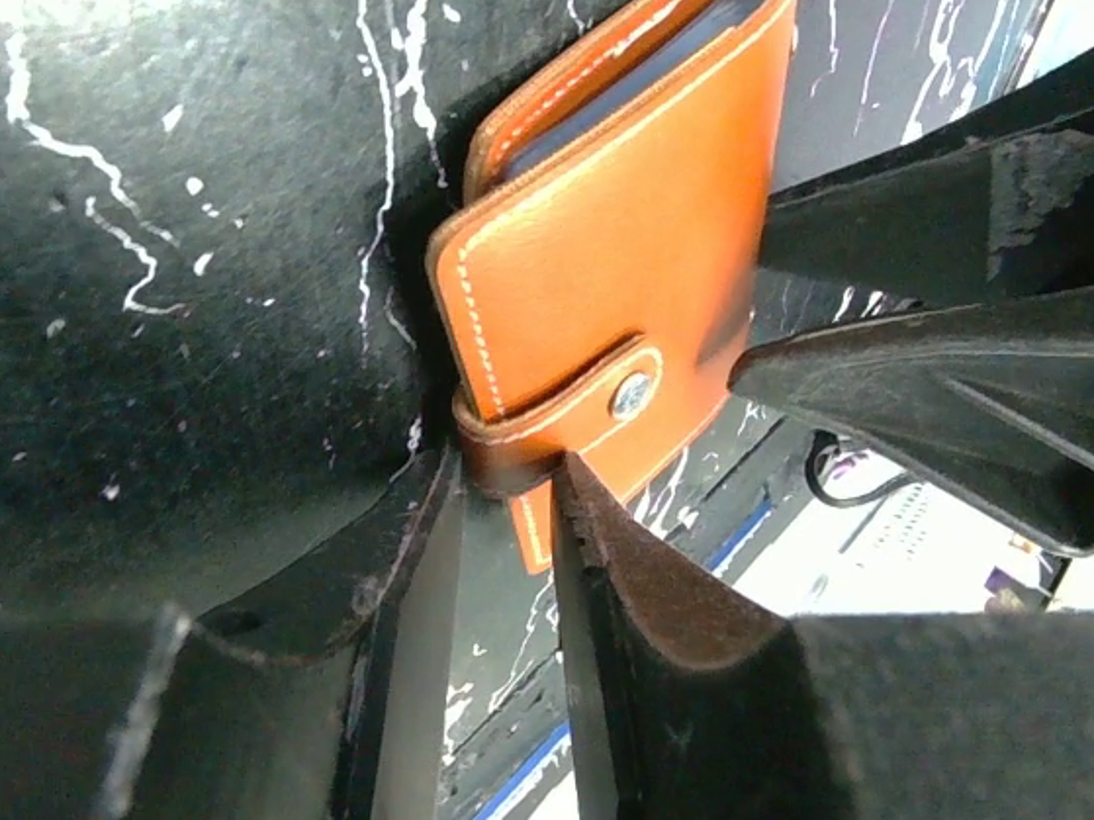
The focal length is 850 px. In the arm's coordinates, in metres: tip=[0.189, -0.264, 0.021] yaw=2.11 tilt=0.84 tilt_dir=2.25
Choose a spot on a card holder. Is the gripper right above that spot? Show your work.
Card holder: at (588, 263)
Going straight down, the gripper lands at: (500, 459)
Gap right in the picture ≈ 0.012 m
Gap up in the picture ≈ 0.040 m
Picture right, in the arm's axes = (cos(yaw), sin(yaw)) = (cos(2.11), sin(2.11)) = (-0.513, 0.858)
Picture up, in the arm's axes = (-sin(yaw), cos(yaw)) = (-0.858, -0.513)
Move = gap right · picture right + gap up · picture up = 0.012 · (-0.513, 0.858) + 0.040 · (-0.858, -0.513) = (-0.040, -0.010) m
Goal = tip + move = (0.189, -0.264) + (-0.040, -0.010) = (0.149, -0.274) m
Length of the move = √((-0.040)² + (-0.010)²) = 0.041 m
Lined up (within 0.02 m)? 0.041 ≥ 0.02, so no
